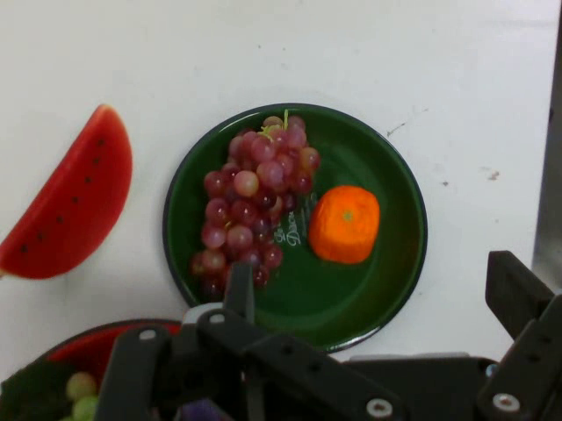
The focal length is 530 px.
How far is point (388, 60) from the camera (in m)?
0.55
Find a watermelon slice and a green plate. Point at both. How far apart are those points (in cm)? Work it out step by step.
Watermelon slice: at (66, 198), depth ~ 41.0 cm
Green plate: at (386, 297), depth ~ 44.0 cm
Offset in the image plane ~ 26.5 cm
Depth offset = 44.0 - 41.0 = 3.0 cm
Total distance = sqrt(offset in the image plane**2 + depth offset**2) = sqrt(26.5**2 + 3.0**2) = 26.7 cm
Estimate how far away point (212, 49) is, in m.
0.54
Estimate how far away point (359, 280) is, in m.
0.46
